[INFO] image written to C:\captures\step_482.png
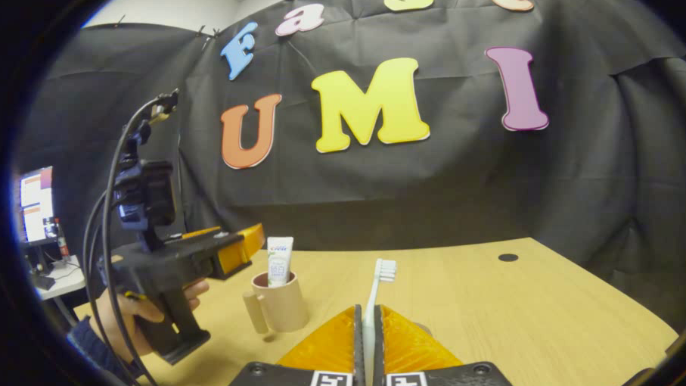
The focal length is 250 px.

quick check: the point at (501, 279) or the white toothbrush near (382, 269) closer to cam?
The white toothbrush near (382, 269)

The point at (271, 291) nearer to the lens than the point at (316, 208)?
Yes

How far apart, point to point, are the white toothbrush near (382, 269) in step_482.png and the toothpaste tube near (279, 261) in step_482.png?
0.229 metres

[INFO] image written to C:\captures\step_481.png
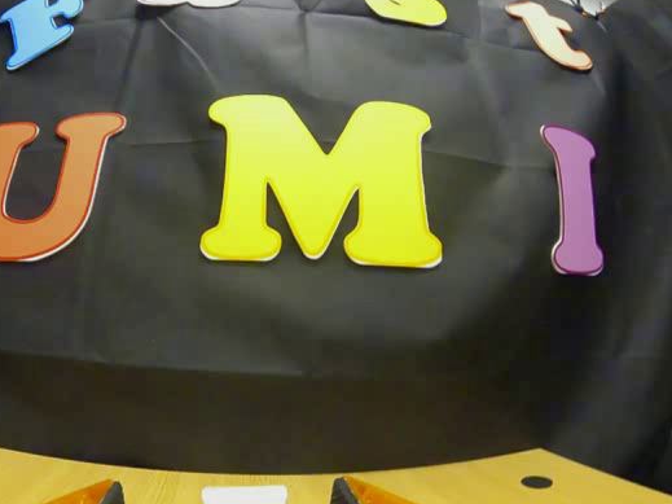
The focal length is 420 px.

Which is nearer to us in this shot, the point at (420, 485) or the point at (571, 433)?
The point at (420, 485)

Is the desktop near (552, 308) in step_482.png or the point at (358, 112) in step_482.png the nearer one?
The desktop near (552, 308) in step_482.png

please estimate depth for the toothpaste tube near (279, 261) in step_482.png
0.352 metres

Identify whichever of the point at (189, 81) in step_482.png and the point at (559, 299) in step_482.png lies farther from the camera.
The point at (189, 81) in step_482.png

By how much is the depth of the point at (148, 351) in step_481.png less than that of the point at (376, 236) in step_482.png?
0.253 metres

